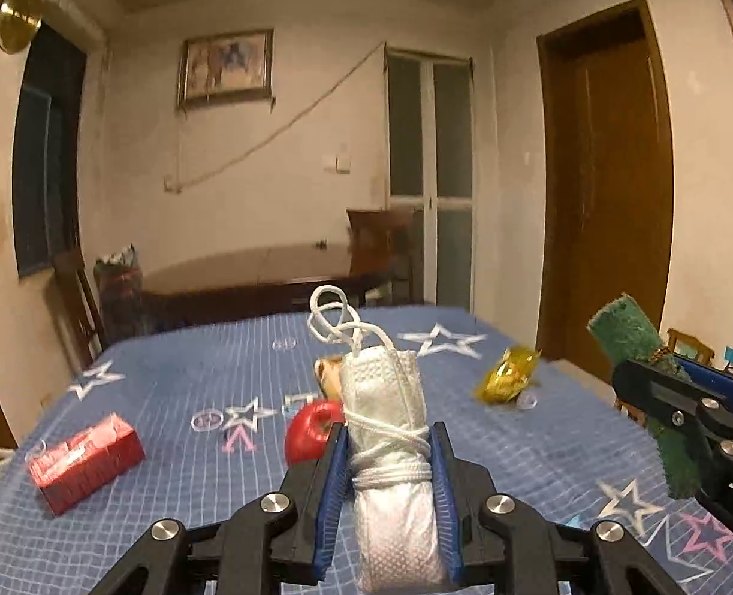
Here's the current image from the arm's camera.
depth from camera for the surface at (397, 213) 84 inches
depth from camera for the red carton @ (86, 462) 10 inches
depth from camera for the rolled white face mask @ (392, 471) 4 inches
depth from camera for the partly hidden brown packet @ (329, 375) 17 inches
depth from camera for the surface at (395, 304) 84 inches
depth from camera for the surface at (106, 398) 17 inches
